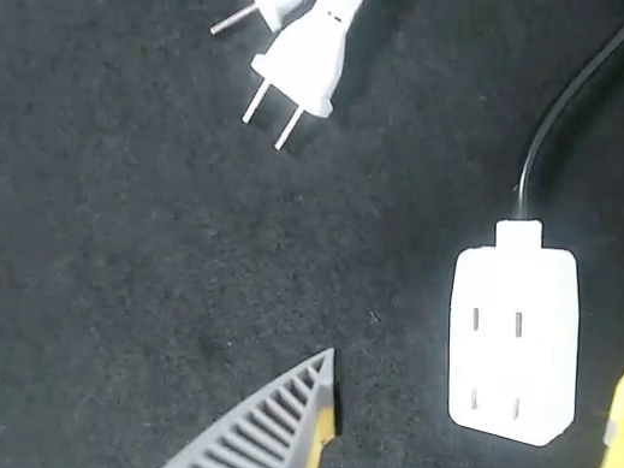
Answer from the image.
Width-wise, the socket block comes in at 0.03 m.
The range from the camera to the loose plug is 0.15 m.
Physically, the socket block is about 0.06 m in length.
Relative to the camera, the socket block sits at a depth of 0.14 m.
